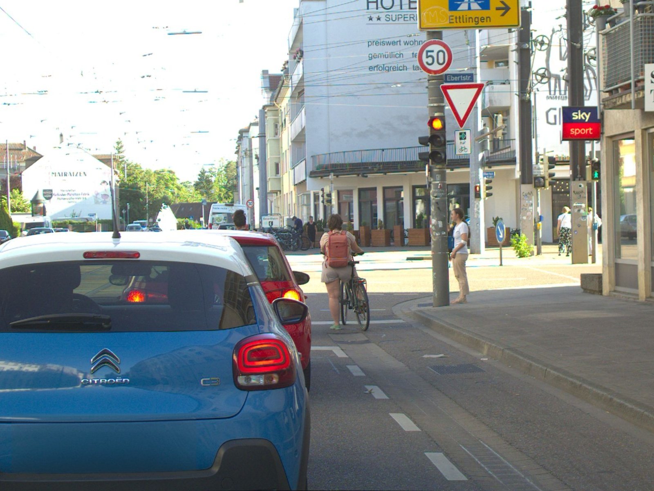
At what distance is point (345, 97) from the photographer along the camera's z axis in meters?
73.8

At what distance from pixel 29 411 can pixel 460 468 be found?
4.00m

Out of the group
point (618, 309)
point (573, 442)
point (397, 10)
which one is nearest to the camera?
point (573, 442)

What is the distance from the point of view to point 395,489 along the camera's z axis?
26.9ft

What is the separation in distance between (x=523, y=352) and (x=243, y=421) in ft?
31.2

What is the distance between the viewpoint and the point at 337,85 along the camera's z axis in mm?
74027

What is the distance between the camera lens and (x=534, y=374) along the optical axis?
13.9 m

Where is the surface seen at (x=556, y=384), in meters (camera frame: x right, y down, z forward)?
(2.11, 1.28, 12.93)

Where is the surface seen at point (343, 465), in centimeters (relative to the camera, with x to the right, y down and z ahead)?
(11, 140, 897)

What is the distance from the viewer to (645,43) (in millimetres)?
19202

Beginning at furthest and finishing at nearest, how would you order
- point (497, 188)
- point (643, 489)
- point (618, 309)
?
point (497, 188) → point (618, 309) → point (643, 489)

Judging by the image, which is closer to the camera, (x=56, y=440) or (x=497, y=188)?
(x=56, y=440)

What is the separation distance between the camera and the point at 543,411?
11239mm

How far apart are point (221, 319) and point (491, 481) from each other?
10.5 feet

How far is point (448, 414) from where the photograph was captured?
37.8 ft

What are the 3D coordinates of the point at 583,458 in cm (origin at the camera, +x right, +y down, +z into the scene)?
(168, 139, 922)

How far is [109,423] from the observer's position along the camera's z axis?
5530mm

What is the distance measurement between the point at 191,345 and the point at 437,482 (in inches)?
124

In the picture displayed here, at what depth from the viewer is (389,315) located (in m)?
22.9

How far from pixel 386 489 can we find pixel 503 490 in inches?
26.7

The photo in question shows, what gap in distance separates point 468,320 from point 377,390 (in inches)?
261

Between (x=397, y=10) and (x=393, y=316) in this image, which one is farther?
(x=397, y=10)
